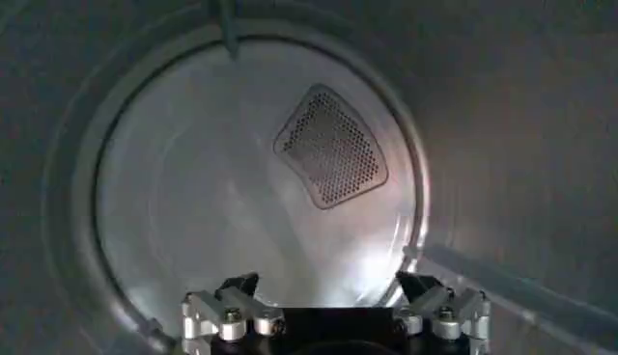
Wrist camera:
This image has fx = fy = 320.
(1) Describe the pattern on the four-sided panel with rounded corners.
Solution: Rows of small dark holes
(2) I need the actual distance from the perforated vent near (x=331, y=146) to the point at (x=45, y=302), not the on-screen one.
Solution: 0.512 m
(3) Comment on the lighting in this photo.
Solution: Dim, with a bright glare at lower right
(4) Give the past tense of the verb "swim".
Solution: The past tense of "swim" is "swam".
(5) From this vantage point, how far off is the perforated vent near (x=331, y=146)?
Solution: 0.605 m
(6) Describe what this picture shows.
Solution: A robot gripper faces the inside of an empty, round metal drum, like that of a clothes dryer, with a perforated panel on its back wall.
(7) Which lies at the greater depth: the point at (x=149, y=297) or the point at (x=50, y=274)?
Solution: the point at (x=149, y=297)
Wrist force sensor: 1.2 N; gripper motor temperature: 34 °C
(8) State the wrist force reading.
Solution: 1.2 N
